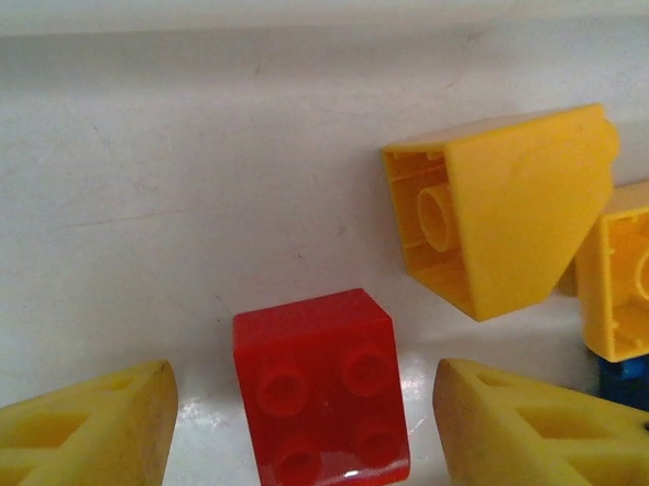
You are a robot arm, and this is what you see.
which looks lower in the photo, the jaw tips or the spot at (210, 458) the spot at (210, 458)
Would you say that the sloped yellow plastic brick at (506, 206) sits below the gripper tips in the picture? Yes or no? no
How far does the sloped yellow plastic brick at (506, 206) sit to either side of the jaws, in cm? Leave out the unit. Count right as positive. +3.3
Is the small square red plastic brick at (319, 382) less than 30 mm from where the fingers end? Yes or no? yes
